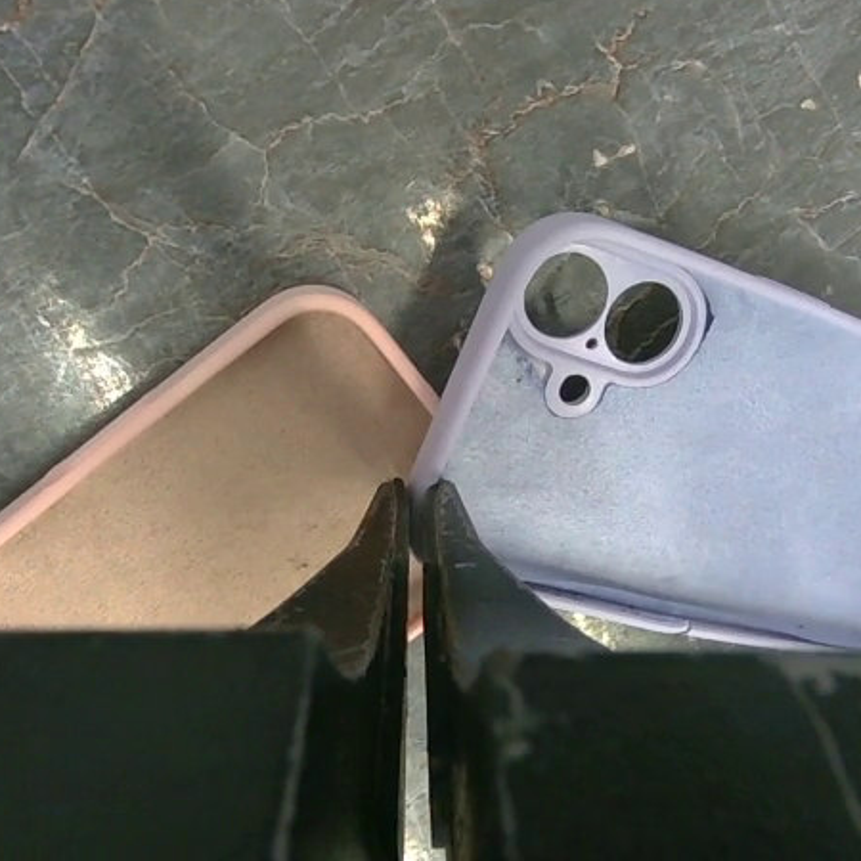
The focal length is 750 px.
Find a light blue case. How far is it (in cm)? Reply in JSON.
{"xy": [802, 479], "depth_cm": 17.7}
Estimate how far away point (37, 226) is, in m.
0.128
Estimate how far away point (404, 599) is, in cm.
9.0
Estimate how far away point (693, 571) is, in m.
0.178
